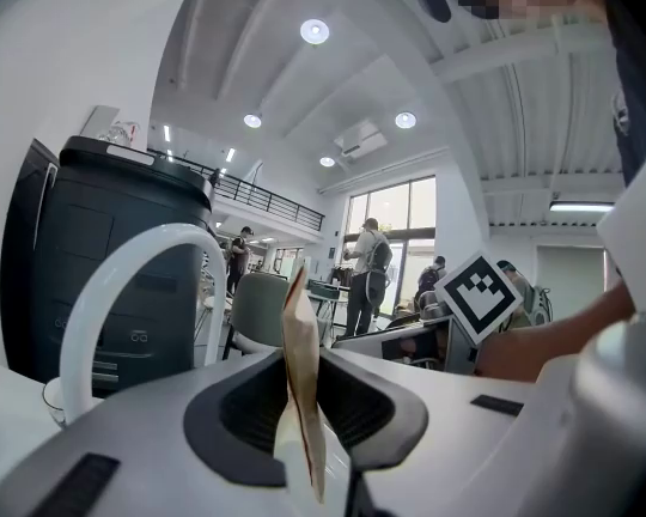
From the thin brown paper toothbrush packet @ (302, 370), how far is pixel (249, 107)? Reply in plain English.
About 6.46 m, straight-line.
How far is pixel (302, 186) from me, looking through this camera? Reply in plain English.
Estimated at 6.44 m.
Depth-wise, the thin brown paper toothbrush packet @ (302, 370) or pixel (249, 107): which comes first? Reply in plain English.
The thin brown paper toothbrush packet @ (302, 370) is nearer the lens.
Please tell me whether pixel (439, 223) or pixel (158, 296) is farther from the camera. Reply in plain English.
Pixel (439, 223), it's more distant.
